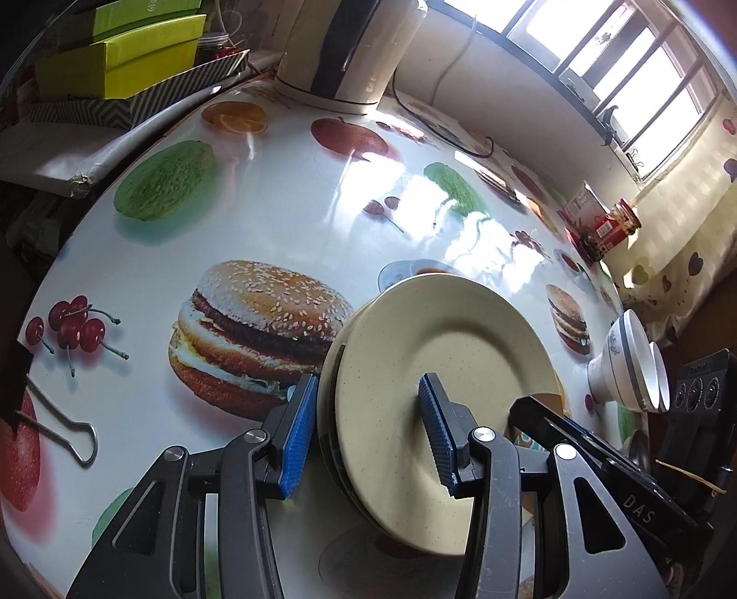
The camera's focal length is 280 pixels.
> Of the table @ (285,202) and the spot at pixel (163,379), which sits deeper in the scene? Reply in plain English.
Of the table @ (285,202) and the spot at pixel (163,379), the one with the larger depth is the table @ (285,202).
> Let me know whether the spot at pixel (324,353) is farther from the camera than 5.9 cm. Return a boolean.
true
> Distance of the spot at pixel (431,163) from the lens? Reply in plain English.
Along the camera's viewing axis, the spot at pixel (431,163) is 28.4 cm out.
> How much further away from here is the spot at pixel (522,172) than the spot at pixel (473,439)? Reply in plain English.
Along the depth axis, the spot at pixel (522,172) lies beyond the spot at pixel (473,439) by 38.0 cm.
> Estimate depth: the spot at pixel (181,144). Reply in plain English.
Judging by eye, the spot at pixel (181,144) is 16.3 cm from the camera.
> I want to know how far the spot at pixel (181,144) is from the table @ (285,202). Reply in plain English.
The distance of the spot at pixel (181,144) from the table @ (285,202) is about 11.4 cm.
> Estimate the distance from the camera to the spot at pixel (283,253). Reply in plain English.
Relative to the camera, the spot at pixel (283,253) sits at a depth of 15.7 cm.
